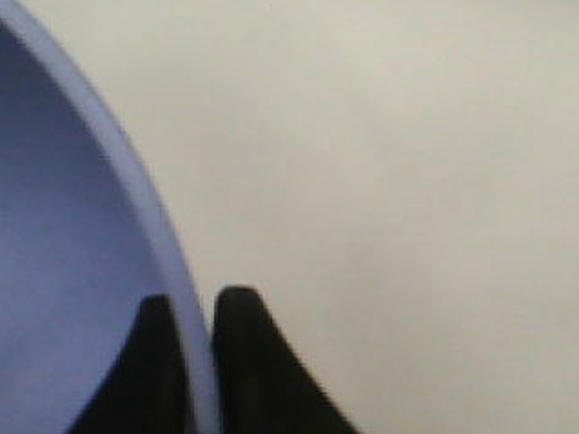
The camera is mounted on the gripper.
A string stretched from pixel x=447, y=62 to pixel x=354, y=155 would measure 5.2 cm.
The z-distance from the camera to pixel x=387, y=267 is 37.1 cm.
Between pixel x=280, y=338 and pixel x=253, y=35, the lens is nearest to pixel x=280, y=338.
